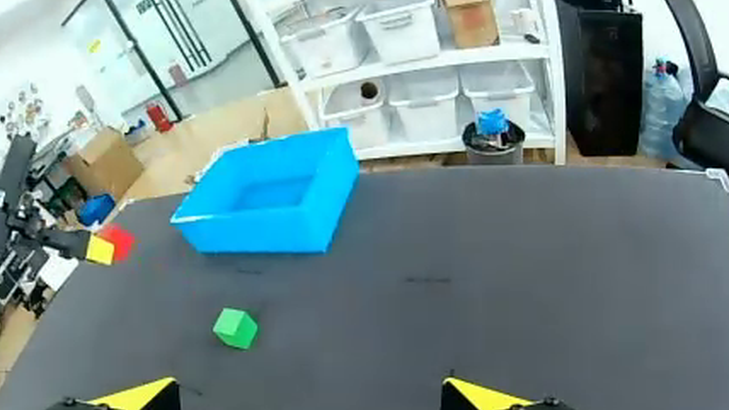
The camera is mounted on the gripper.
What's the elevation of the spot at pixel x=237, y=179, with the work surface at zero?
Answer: 1.0 inches
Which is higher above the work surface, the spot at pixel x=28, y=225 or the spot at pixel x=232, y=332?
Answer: the spot at pixel x=28, y=225
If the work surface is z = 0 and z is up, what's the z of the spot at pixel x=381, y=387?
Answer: 0.0 inches
